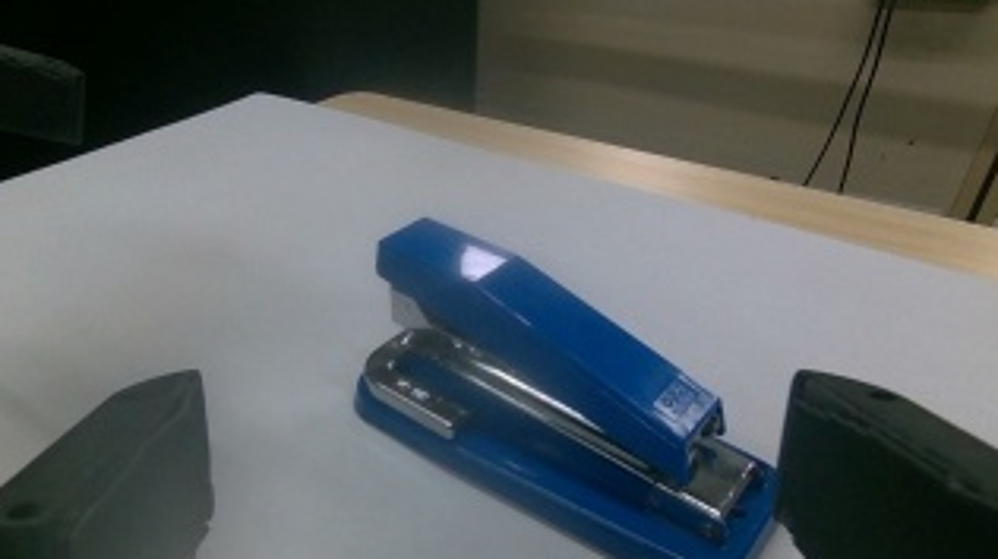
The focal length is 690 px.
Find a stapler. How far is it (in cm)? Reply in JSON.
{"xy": [516, 386], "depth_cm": 20.4}
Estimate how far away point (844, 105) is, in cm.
118.2
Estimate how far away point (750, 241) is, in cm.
31.3
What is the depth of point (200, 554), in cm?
19.6
